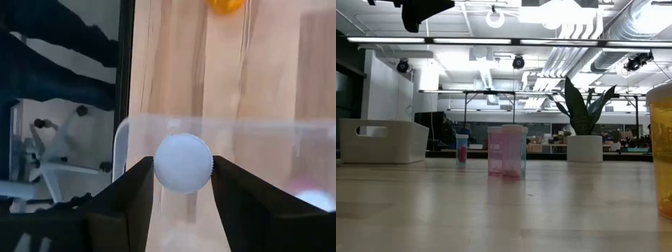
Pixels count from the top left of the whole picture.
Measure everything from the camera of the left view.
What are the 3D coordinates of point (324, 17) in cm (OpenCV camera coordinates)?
(13.9, -9.7, 20.2)

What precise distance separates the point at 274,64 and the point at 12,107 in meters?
1.02

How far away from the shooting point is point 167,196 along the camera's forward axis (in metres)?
0.26

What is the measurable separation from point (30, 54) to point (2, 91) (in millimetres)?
159

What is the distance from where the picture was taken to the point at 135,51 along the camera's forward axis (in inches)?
11.14

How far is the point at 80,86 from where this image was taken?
95.6cm

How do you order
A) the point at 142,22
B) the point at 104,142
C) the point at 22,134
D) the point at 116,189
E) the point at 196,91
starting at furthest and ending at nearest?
1. the point at 22,134
2. the point at 104,142
3. the point at 142,22
4. the point at 196,91
5. the point at 116,189

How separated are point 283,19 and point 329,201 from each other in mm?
170

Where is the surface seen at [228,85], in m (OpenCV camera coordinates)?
(0.062, -0.042, 0.236)

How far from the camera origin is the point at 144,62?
0.909 ft

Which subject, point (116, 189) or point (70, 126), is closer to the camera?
point (116, 189)

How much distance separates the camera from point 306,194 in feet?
0.67

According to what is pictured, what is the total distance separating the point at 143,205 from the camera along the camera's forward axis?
0.08 meters

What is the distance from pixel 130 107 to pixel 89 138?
46.05 inches

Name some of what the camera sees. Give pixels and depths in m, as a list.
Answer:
- white-capped bottle [182,162]: 0.097 m

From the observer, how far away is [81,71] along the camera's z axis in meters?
1.30

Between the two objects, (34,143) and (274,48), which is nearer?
(274,48)

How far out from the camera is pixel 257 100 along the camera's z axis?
22.4 centimetres
